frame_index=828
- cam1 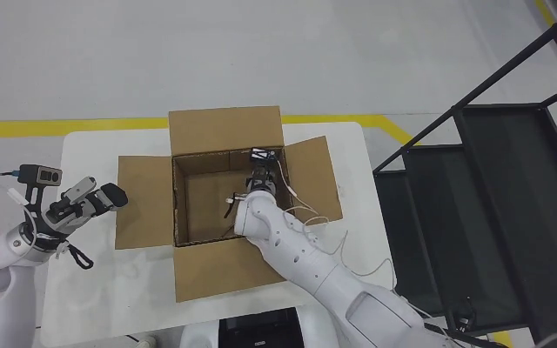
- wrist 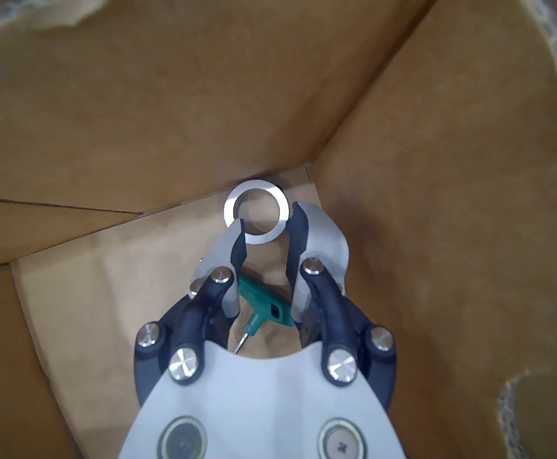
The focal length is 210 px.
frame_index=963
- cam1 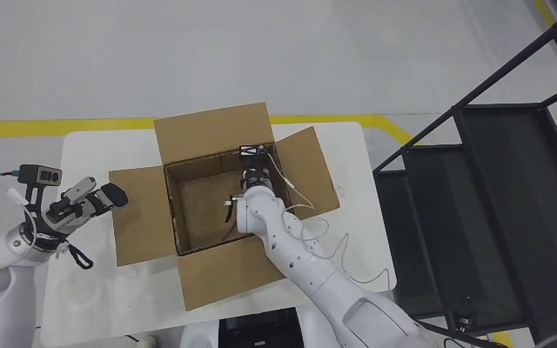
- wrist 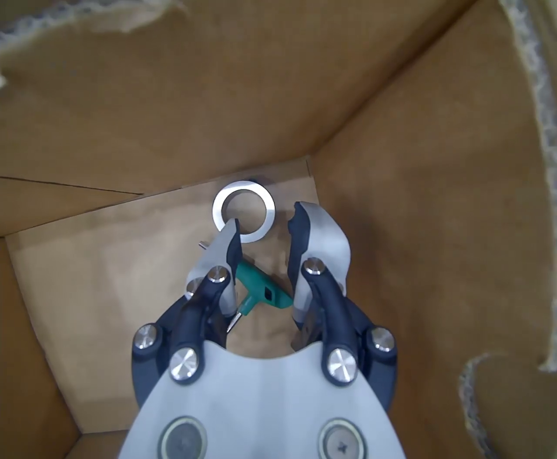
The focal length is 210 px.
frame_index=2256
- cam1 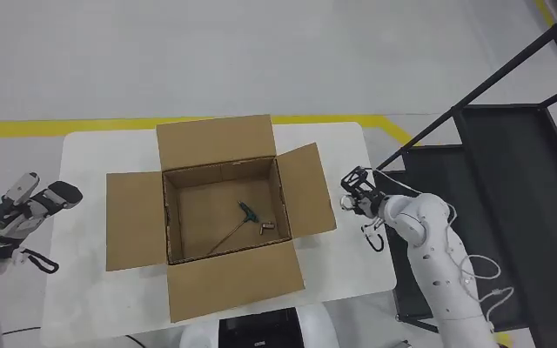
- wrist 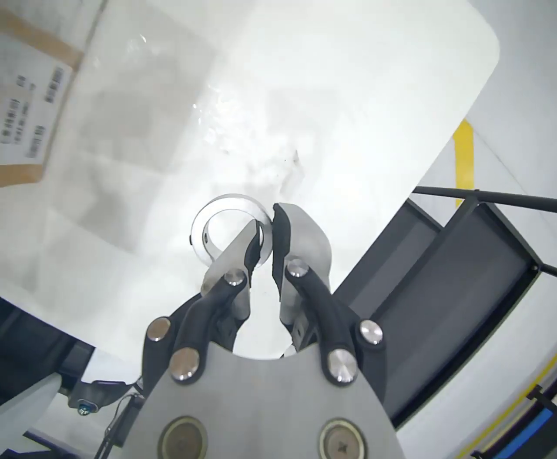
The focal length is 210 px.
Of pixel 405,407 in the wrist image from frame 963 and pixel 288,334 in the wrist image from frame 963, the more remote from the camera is pixel 288,334 in the wrist image from frame 963.
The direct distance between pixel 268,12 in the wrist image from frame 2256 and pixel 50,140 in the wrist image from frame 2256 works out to 24.7 centimetres.
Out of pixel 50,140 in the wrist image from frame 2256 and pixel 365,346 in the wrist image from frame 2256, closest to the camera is pixel 365,346 in the wrist image from frame 2256.
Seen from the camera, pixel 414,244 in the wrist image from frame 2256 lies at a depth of 82.9 centimetres.
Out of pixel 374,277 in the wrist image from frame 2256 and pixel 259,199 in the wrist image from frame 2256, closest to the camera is pixel 259,199 in the wrist image from frame 2256.
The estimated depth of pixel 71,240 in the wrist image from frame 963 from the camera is 17.7 centimetres.
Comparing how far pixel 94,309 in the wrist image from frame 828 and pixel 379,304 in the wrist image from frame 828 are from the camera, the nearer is pixel 379,304 in the wrist image from frame 828.
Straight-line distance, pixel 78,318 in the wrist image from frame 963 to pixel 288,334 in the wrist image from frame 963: 19.6 centimetres.
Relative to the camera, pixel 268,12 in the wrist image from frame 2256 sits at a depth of 17.9 centimetres.
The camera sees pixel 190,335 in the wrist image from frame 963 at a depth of 6.3 centimetres.
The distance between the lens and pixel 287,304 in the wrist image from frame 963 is 17.6 centimetres.
